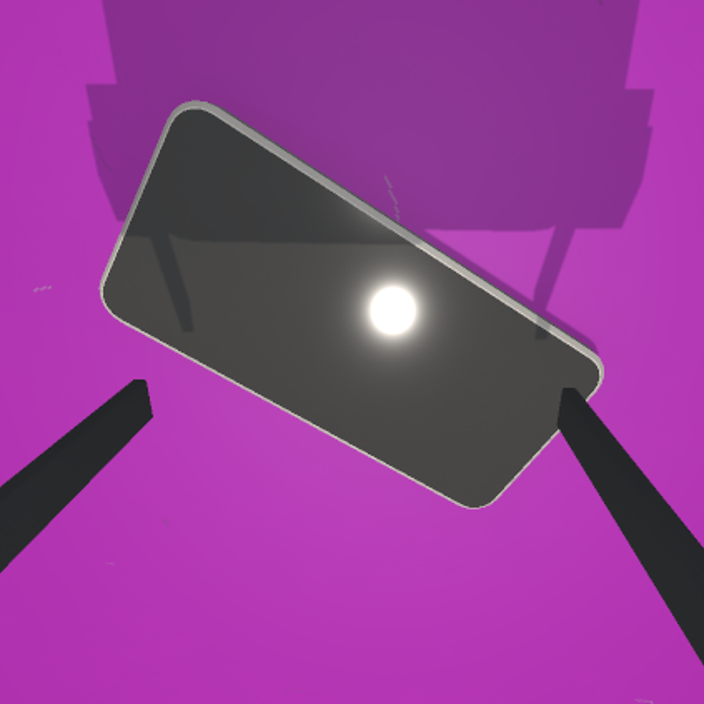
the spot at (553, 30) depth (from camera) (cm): 10
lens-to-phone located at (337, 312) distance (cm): 13
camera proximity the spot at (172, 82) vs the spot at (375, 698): spot at (172, 82)
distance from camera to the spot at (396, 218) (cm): 13
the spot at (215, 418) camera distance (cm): 16
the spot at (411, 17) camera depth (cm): 11
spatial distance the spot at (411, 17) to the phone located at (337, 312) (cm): 8
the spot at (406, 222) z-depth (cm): 13
